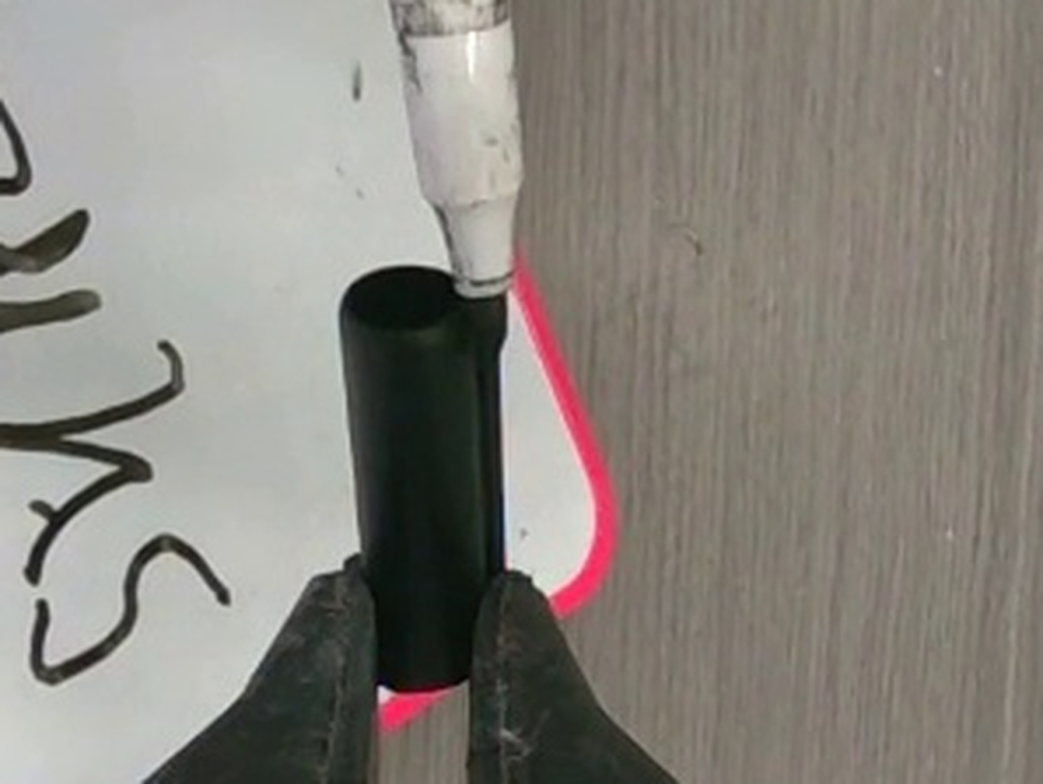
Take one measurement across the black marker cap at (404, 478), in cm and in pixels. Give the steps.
Actual size ≈ 1.2 cm
Edges: (354, 483), (493, 470)
Apparent size = √((493 - 354)² + (483 - 470)²) = 140 px
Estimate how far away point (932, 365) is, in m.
0.378
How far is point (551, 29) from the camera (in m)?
0.379
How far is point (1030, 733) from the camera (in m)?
0.381
